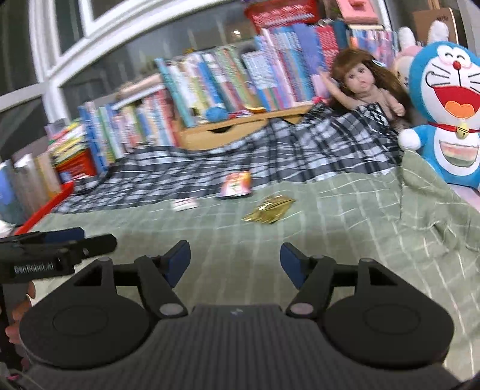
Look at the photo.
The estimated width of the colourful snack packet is 0.052 metres.
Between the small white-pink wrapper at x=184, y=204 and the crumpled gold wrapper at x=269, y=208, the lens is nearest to the crumpled gold wrapper.
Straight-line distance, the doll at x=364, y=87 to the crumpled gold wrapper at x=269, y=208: 0.340 metres.
